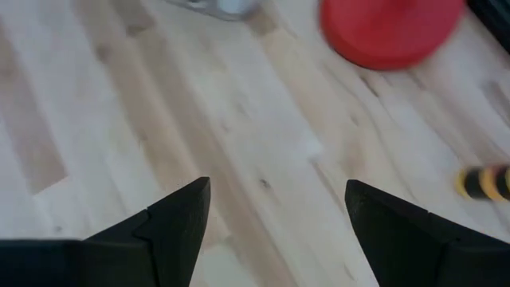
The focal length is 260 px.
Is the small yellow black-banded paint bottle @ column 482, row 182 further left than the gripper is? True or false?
False
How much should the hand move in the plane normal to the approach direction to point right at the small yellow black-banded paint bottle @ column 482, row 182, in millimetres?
It's 193 millimetres to the right and 57 millimetres down.
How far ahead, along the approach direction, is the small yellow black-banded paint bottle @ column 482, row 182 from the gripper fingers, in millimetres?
Estimated 108 millimetres.
